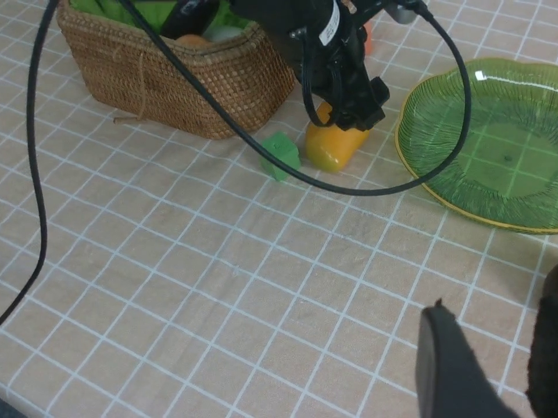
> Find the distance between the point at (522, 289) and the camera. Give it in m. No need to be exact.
0.49 m.
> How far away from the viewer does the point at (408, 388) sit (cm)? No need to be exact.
Approximately 44 cm.
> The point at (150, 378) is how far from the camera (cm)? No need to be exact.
47 cm.
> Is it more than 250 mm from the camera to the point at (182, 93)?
yes
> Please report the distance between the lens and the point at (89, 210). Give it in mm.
I'd say 595 mm.
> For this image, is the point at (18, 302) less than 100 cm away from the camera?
yes
